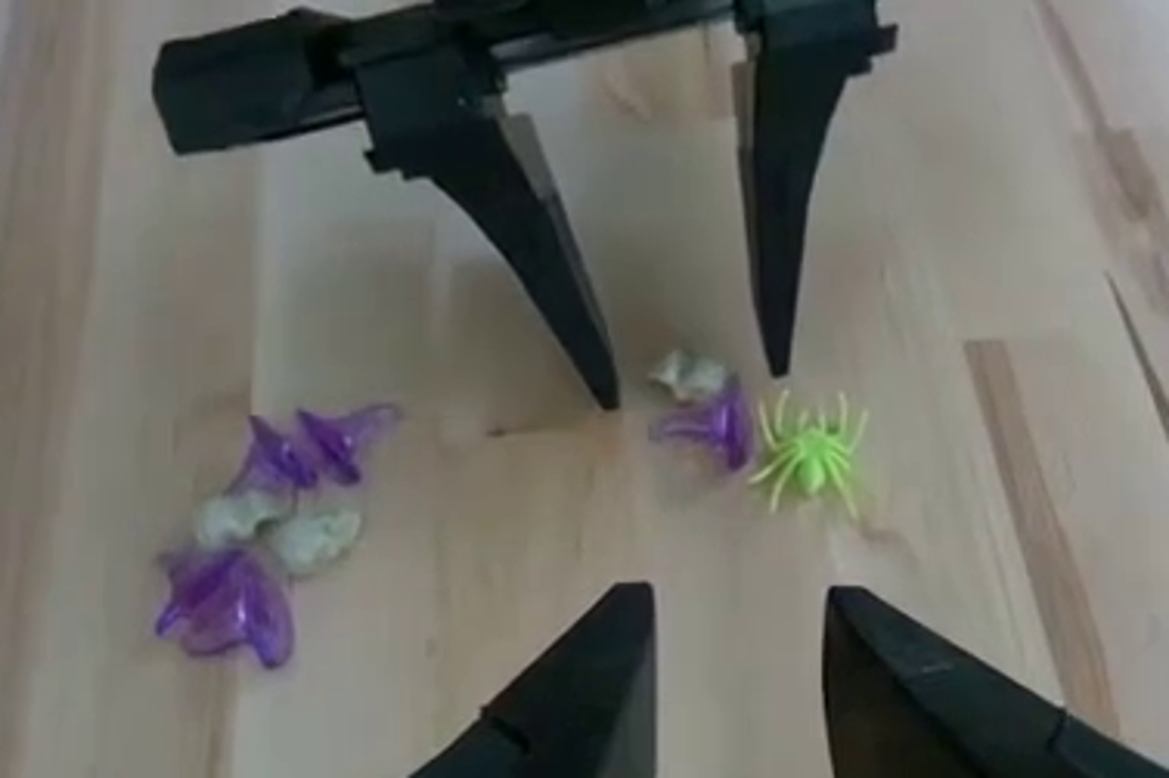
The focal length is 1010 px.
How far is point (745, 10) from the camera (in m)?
0.201
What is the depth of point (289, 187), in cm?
27.2
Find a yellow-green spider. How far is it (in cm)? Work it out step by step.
Pixel: (807, 447)
Edges: (764, 448), (850, 456)
Span in pixels = sqrt((850 - 764)**2 + (456 - 448)**2) = 86 px
Real span ~ 2.0 cm
Distance = focal length * real span / span in pixels = 1010 * 2.0 / 86 = 23.5 cm
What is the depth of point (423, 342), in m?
0.252
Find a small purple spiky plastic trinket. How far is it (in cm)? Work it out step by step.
Pixel: (227, 612)
Edges: (168, 600), (288, 612)
Span in pixels = sqrt((288 - 168)**2 + (612 - 600)**2) = 121 px
Real span ~ 2.6 cm
Distance = focal length * real span / span in pixels = 1010 * 2.6 / 121 = 21.7 cm
